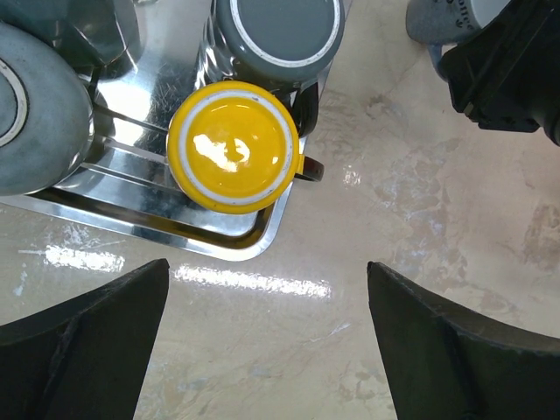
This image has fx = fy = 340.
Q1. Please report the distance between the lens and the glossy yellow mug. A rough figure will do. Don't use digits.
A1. twenty-one centimetres

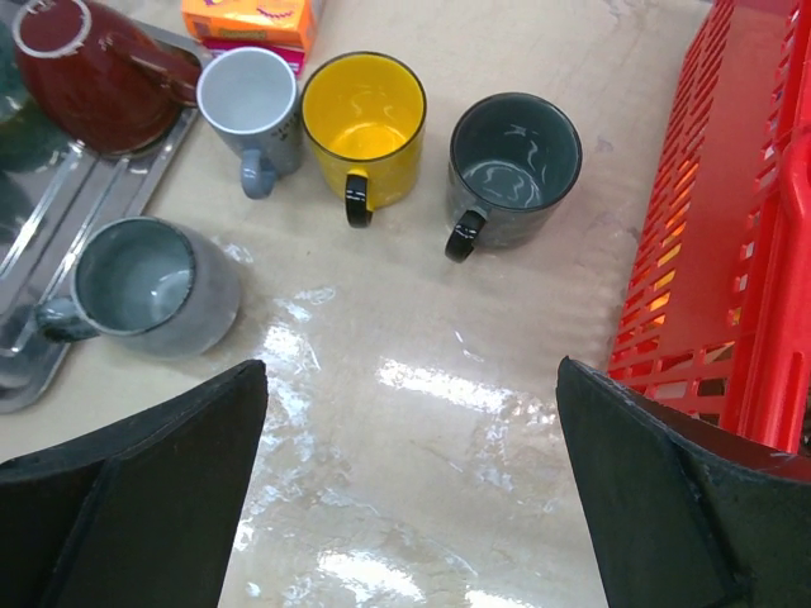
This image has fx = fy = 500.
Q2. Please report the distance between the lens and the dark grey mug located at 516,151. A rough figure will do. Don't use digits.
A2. thirty-nine centimetres

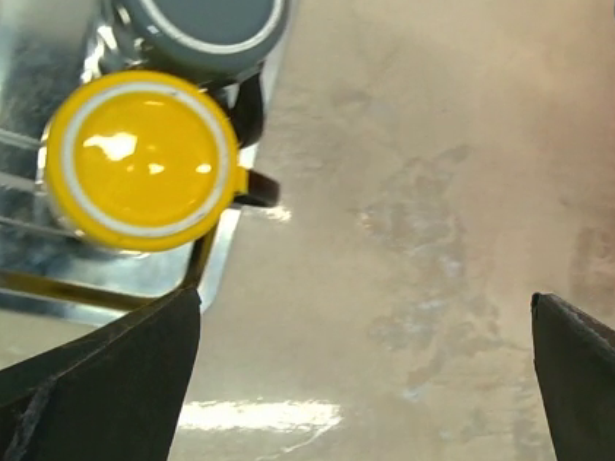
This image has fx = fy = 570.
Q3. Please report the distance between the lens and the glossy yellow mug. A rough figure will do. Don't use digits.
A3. twenty-five centimetres

